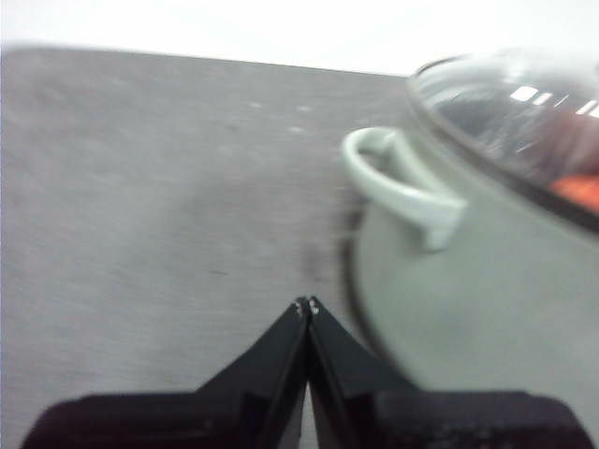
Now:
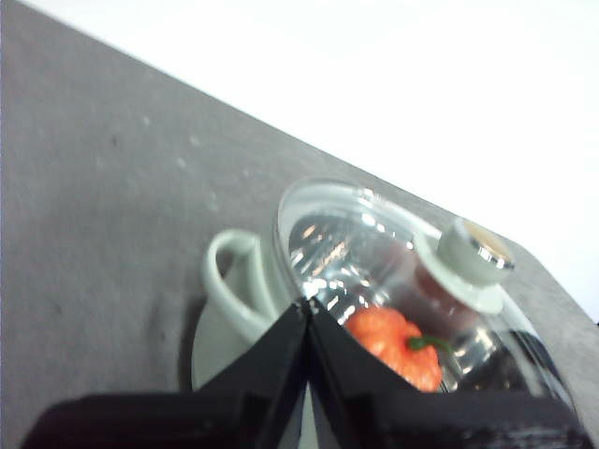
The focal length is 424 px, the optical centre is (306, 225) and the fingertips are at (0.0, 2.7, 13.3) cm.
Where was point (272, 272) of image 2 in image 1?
[427, 151]
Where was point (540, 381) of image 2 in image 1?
out of view
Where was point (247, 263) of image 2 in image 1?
[393, 154]
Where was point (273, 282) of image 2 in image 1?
[432, 159]
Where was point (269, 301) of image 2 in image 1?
[431, 179]
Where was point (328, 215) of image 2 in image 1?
[471, 100]
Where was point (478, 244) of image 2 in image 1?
out of view
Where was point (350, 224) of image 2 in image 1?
[501, 106]
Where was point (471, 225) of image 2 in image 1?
out of view
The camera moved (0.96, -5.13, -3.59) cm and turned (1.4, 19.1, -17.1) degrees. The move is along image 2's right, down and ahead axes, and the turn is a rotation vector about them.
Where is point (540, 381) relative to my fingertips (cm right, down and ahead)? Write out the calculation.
Same point in image 1: out of view, so can't triangulate
Depth by eye: about 31.5 cm
Right of the camera = (x - centre x) * depth / focal length = (540 - 306) * 31.5 / 424 = 17.4 cm
Down from the camera = (y - centre y) * depth / focal length = (381 - 225) * 31.5 / 424 = 11.6 cm
From the fingertips = (right, down, depth) - fingertips = (17.4, 11.6, 31.5) - (0.0, 2.7, 13.3) = (17.4, 8.9, 18.2) cm
Between the fingers? no
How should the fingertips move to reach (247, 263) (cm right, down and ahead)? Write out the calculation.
Same point in image 1: (393, 154)
Lens distortion: small
With the camera's turn undone = (393, 154) rotated by (-1.4, -19.1, 17.1) degrees = (267, 173)
Disparity in y = 173 - 263 = -90 px
Pixels from centre = 173 - 225 = -52 px
Depth = (focal length * move down - pixels from centre * move ahead) / disparity = (424 * (-5.13) - (-52) * (-3.59)) / (-90) = (-2175.12 - 186.68) / (-90) = -2361.8 / (-90) = 26.2 cm
Right of the camera = (x - centre x) * depth / focal length = (247 - 306) * 26.2 / 424 = -3.6 cm
Down from the camera = (y - centre y) * depth / focal length = (263 - 225) * 26.2 / 424 = 2.3 cm
From the fingertips = (right, down, depth) - fingertips = (-3.6, 2.3, 26.2) - (0.0, 2.7, 13.3) = (-3.6, -0.4, 12.9) cm
Between the fingers? no
